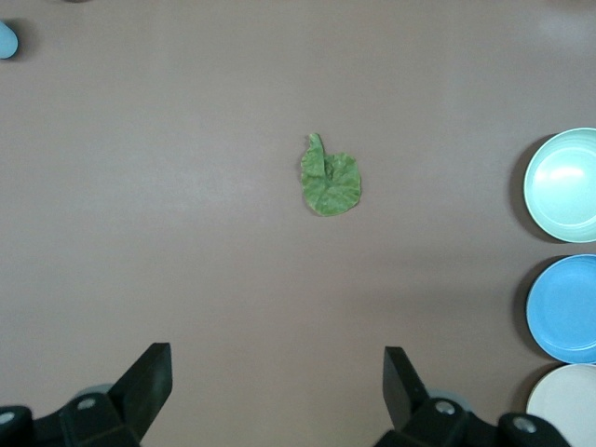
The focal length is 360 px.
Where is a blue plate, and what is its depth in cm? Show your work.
Pixel: (562, 300)
Edge pixels: (561, 260), (561, 359)
Size in the image = 359 - 260 = 99 px
True size ~ 17.9 cm
Distance from the camera = focal length * true size / size in the image = 360 * 17.9 / 99 = 65.1 cm
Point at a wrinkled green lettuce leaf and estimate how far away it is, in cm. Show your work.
Pixel: (330, 176)
Edge pixels: (302, 175), (359, 175)
Size in the image = 359 - 302 = 57 px
True size ~ 10.4 cm
Distance from the camera = focal length * true size / size in the image = 360 * 10.4 / 57 = 65.7 cm
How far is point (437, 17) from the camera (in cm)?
63.6
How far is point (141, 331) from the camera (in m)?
0.68
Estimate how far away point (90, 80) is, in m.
0.66
